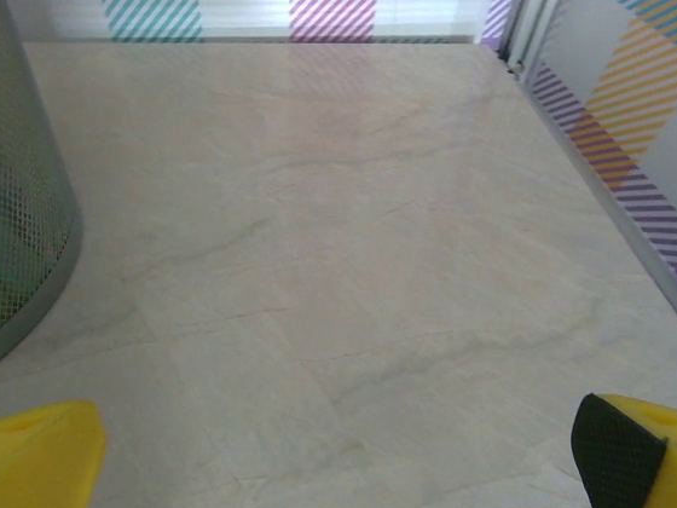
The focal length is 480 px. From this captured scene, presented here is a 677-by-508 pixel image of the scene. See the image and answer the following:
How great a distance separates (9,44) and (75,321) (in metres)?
0.135

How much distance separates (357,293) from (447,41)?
37.1 cm

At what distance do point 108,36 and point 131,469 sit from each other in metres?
0.416

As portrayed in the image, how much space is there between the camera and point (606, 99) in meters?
0.426

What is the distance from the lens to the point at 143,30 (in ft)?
1.487

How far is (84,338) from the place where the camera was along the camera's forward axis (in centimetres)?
24.2

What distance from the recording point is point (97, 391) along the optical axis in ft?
0.739

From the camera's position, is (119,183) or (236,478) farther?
(119,183)

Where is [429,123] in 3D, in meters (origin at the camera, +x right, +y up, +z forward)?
(0.075, 0.108, 0.391)

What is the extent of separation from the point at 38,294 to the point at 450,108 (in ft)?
1.103

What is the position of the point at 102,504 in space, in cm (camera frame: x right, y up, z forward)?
(-9.7, -10.3, 19.5)

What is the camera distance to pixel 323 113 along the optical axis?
391 millimetres

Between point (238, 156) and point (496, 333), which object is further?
point (238, 156)

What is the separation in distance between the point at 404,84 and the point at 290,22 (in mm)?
140

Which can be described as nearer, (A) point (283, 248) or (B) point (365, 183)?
(A) point (283, 248)

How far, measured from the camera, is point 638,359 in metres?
0.260

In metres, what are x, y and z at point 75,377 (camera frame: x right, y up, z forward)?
(-0.128, -0.060, 0.229)

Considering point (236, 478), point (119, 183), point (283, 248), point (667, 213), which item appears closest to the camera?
point (236, 478)

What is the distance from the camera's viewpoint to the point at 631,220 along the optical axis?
1.331 ft

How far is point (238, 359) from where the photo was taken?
0.793 ft

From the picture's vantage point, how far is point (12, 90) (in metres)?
0.203

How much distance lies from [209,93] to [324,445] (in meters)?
0.304

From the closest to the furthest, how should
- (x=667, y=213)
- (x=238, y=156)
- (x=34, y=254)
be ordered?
(x=34, y=254) → (x=238, y=156) → (x=667, y=213)
